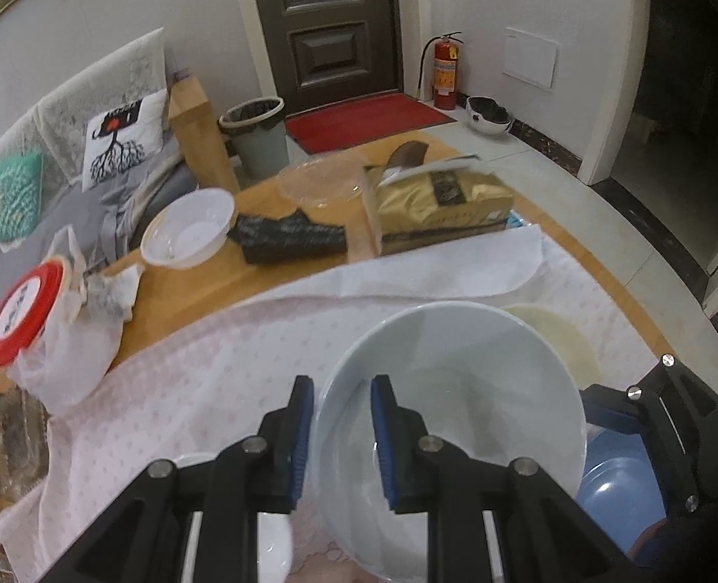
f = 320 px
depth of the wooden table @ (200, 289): 34.7 cm
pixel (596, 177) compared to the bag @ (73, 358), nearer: The bag @ (73, 358)
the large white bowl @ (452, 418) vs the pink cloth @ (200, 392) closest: The large white bowl
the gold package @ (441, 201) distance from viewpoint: 31.1 cm
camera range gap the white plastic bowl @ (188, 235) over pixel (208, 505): 35.9 cm
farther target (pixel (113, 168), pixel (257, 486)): Pixel (113, 168)
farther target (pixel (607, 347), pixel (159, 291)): Pixel (159, 291)
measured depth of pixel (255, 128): 107.4 cm
